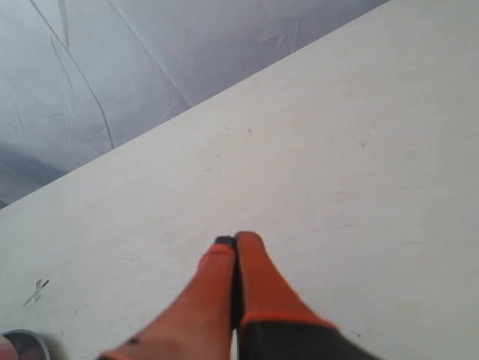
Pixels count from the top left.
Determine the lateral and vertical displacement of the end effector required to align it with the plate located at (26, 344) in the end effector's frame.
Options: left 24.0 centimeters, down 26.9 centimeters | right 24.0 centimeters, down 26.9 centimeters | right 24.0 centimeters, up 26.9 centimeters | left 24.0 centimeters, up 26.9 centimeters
left 24.0 centimeters, down 26.9 centimeters
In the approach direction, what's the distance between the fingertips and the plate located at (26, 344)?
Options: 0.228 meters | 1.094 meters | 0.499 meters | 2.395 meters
0.228 meters
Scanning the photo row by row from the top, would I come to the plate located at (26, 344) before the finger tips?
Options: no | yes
no
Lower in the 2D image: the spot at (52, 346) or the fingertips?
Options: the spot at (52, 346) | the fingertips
the spot at (52, 346)
